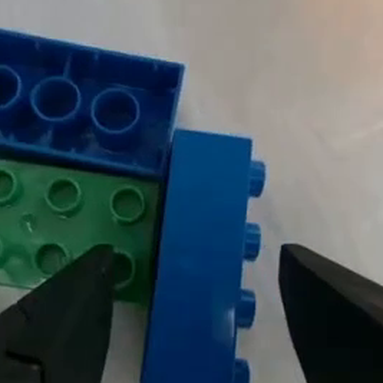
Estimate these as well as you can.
From this vantage point, how far off is the green block at (8, 223) (inches)? Reply in plain English.
4.7 inches or so.
For this image, determine the depth of the upended blue block at (197, 273). Measure in inches. Reply in plain English.
Depth: 4.1 inches.
Give the 3D distance separating the spot at (280, 204) and the upended blue block at (197, 273). Measure in inches. Reply in plain English.
2.1 inches or so.
The spot at (33, 325) or the spot at (179, 23): which one is nearer the camera? Reply in plain English.
Closer: the spot at (33, 325)
Of the two, the spot at (211, 329) and the spot at (224, 125), which one is farther back? Reply in plain English.
The spot at (224, 125) is the more distant one.
What depth does the camera see the spot at (364, 57) at (inches)? Reply in plain English.
Roughly 6.4 inches.
How far are the green block at (8, 223) and the spot at (179, 23) from each other (inches)? Reply in plain English.
I'd say 3.4 inches.
